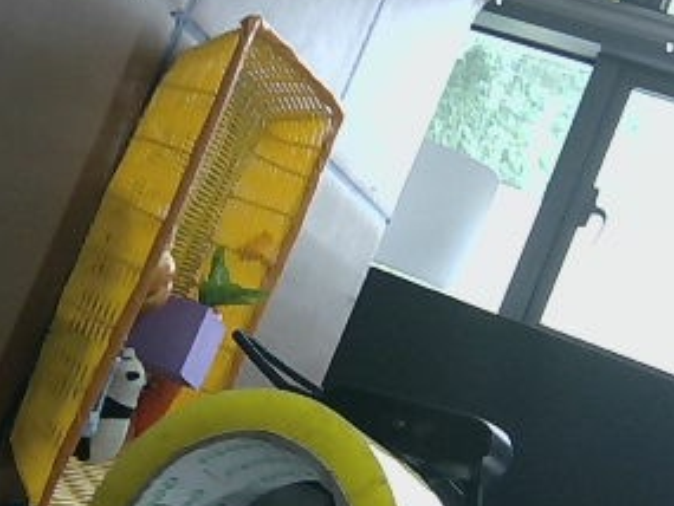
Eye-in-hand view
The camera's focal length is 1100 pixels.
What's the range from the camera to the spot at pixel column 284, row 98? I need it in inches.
39 inches

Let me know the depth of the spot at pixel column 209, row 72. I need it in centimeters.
79 centimeters

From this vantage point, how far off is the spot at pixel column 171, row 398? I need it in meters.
0.98 meters

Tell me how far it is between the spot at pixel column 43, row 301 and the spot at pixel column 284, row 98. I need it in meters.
0.31 meters

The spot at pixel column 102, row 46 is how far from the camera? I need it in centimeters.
74 centimeters

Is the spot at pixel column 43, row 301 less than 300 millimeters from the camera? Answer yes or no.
no

